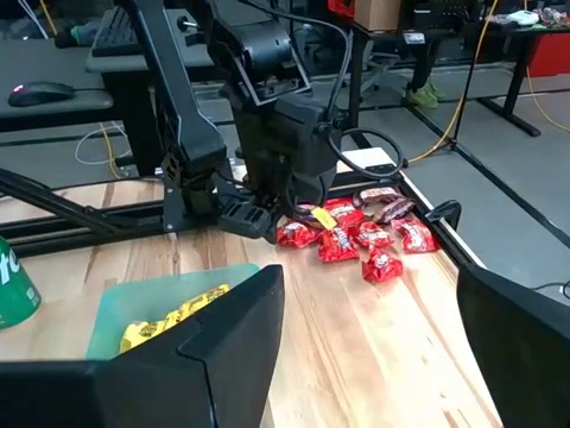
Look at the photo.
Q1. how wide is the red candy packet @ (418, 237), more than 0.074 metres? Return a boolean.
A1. false

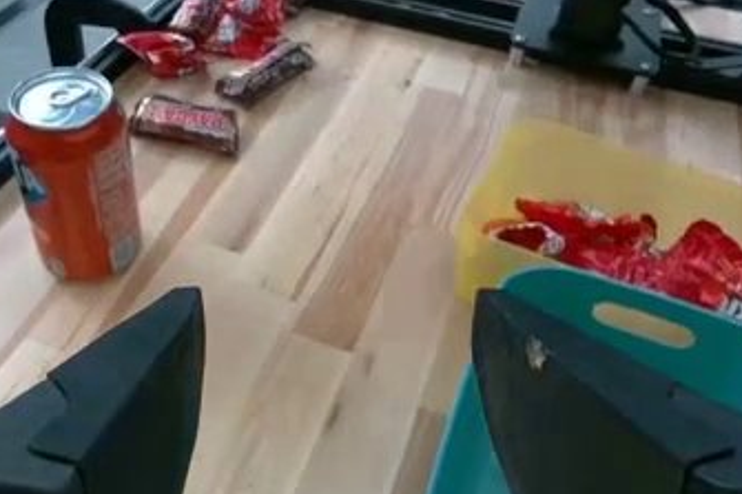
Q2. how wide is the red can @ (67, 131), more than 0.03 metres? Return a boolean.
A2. true

